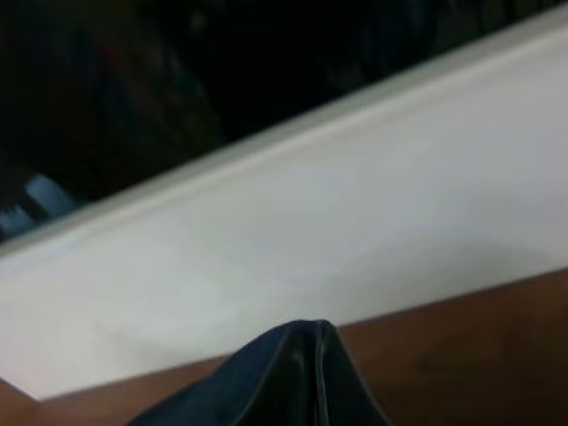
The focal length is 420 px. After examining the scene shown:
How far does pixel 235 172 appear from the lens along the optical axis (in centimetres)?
58.2

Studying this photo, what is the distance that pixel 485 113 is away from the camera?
19.33 inches

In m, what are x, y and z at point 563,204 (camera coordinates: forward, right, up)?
(0.555, 0.386, 0.011)

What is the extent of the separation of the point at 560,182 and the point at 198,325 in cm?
64.0

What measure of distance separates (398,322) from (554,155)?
14.03 inches

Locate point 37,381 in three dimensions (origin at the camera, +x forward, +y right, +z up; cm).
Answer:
(98.5, -55.3, -37.9)

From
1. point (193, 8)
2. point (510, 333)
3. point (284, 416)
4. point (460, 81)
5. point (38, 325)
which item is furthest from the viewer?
point (38, 325)

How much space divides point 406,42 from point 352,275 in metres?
0.374

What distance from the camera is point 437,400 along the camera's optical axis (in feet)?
1.906

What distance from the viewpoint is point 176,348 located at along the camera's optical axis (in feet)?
2.801

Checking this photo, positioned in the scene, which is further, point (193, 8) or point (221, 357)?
point (221, 357)

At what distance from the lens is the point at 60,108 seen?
78.3cm

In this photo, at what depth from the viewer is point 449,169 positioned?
1.776ft

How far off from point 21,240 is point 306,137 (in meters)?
0.543

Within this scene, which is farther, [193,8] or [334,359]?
[193,8]

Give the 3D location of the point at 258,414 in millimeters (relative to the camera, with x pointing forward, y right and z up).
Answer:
(62, -4, -29)

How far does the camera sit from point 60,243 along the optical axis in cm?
70.5

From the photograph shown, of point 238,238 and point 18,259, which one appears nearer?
point 238,238

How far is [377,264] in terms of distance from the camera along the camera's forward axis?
2.156 ft

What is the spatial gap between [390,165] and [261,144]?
0.573ft

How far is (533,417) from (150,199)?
1.931 ft

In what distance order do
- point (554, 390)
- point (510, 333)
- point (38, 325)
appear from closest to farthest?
point (554, 390) < point (510, 333) < point (38, 325)

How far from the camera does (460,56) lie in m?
0.485
